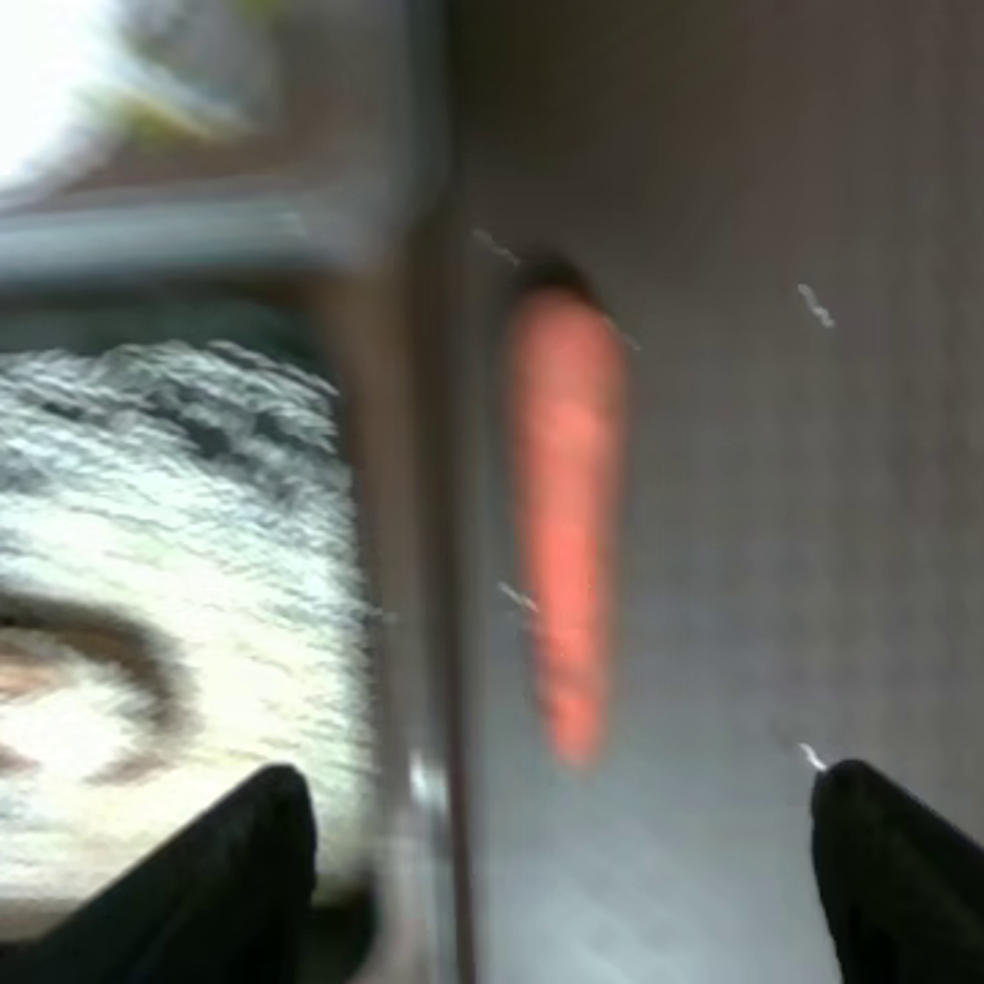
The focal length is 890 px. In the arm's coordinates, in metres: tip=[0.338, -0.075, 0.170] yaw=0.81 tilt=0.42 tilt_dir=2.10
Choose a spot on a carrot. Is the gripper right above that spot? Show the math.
Carrot: pixel (567, 351)
Going straight down, the gripper lands at: (490, 574)
Offset right in the picture: about 0.019 m
Offset up in the picture: about 0.064 m
Picture right, in the arm's axes = (cos(yaw), sin(yaw)) = (cos(0.81), sin(0.81)) = (0.689, 0.724)
Picture up, in the arm's axes = (-sin(yaw), cos(yaw)) = (-0.724, 0.689)
Move = offset right * picture right + offset up * picture up = 0.019 * (0.689, 0.724) + 0.064 * (-0.724, 0.689) = (-0.033, 0.058) m
Goal = tip + move = (0.338, -0.075) + (-0.033, 0.058) = (0.305, -0.017) m
Distance to move = sqrt((-0.033)^2 + 0.058^2) = 0.067 m
Lined up (within 0.02 m)? 0.067 >= 0.02, so no
